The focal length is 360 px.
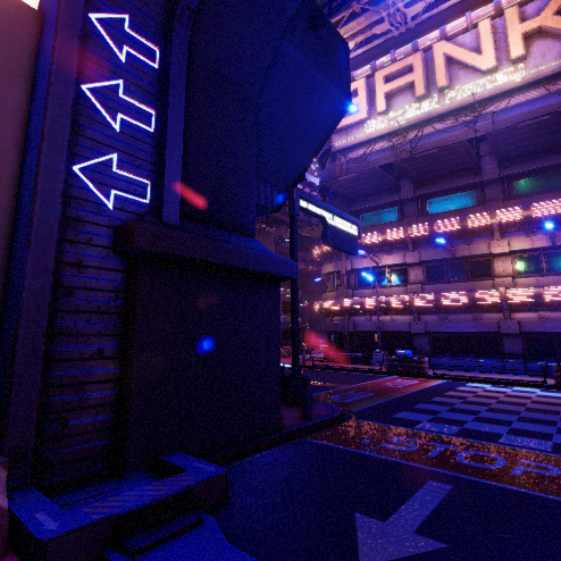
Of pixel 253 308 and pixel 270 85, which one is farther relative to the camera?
pixel 270 85

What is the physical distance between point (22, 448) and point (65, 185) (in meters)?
3.61

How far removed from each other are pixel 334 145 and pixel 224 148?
23.1 m

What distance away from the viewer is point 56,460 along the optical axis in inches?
195

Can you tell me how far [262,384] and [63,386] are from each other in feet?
13.5

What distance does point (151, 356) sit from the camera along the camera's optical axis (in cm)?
591

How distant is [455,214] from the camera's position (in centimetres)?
2459

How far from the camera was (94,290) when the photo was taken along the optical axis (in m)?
5.57

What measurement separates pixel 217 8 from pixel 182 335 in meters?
7.28

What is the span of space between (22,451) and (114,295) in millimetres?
2410

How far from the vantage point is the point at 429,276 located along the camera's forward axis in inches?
1019

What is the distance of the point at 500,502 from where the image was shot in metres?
5.76

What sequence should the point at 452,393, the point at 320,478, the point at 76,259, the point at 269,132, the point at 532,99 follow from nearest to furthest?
the point at 76,259, the point at 320,478, the point at 269,132, the point at 452,393, the point at 532,99

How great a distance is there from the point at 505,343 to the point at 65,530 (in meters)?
24.5

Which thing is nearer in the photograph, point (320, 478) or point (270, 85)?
point (320, 478)

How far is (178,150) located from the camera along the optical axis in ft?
22.6

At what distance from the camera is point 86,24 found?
5764 mm

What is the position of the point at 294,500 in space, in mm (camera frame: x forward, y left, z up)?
(5493, -170, -3167)

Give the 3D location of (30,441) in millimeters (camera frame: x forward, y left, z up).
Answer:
(4552, 3261, -2076)

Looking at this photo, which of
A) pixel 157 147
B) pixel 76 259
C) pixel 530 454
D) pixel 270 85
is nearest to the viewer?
pixel 76 259

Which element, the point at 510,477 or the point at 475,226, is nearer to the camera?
the point at 510,477

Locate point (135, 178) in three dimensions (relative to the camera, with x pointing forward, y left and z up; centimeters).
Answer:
(631, 266, 186)

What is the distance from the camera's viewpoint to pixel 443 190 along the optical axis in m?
25.3
